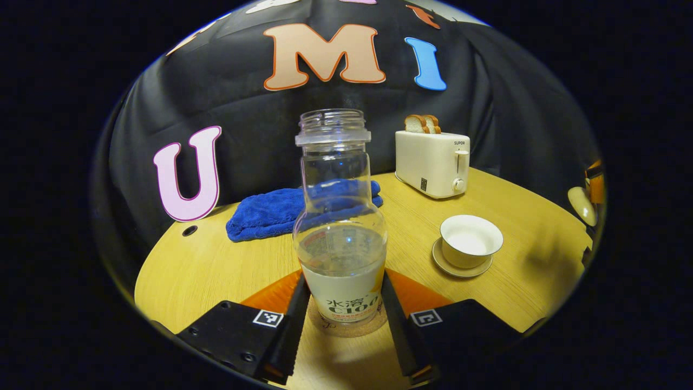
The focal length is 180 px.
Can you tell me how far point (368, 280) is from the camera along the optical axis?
0.096 m

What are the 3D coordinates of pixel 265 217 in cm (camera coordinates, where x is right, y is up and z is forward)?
(-15.2, -4.2, 29.9)

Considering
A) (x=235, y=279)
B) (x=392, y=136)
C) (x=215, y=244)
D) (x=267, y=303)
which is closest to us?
(x=267, y=303)

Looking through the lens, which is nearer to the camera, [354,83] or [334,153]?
[334,153]

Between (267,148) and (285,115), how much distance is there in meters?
0.107

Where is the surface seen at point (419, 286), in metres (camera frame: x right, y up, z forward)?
(0.052, -0.071, 0.100)

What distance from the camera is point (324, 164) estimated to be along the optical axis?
0.264 ft

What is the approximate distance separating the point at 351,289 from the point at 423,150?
345mm

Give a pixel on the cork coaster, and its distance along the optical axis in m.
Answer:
[346, 327], 0.118 m

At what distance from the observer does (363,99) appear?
1.343 feet

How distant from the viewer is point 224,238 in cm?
28.0

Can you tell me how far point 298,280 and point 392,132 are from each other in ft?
1.696

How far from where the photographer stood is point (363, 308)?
0.346 ft

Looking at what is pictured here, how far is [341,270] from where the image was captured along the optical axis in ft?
0.289

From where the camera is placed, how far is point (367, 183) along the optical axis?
93mm

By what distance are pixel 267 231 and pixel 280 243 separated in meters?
0.038

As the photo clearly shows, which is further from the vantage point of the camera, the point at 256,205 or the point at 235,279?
the point at 256,205

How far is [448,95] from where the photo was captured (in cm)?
43.6
